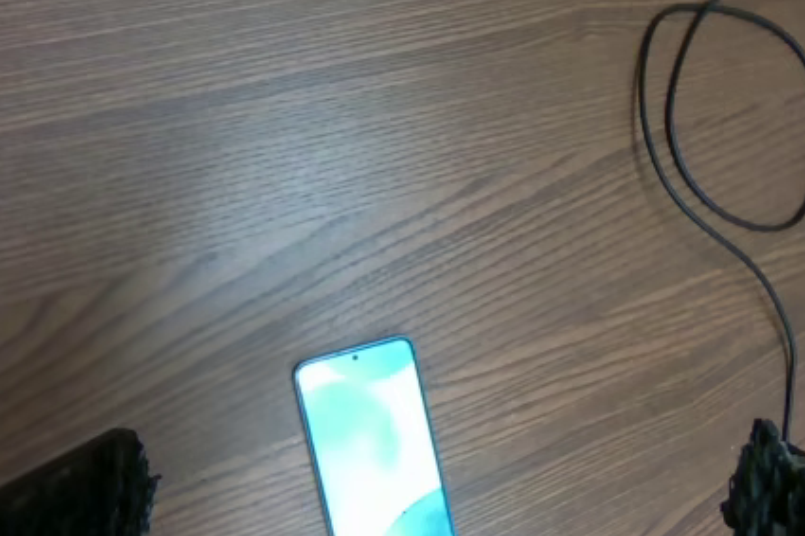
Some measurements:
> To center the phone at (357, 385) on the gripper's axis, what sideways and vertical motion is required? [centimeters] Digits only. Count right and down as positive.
[-5.8, 17.0]
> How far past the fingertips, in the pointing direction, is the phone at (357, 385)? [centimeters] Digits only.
23.1
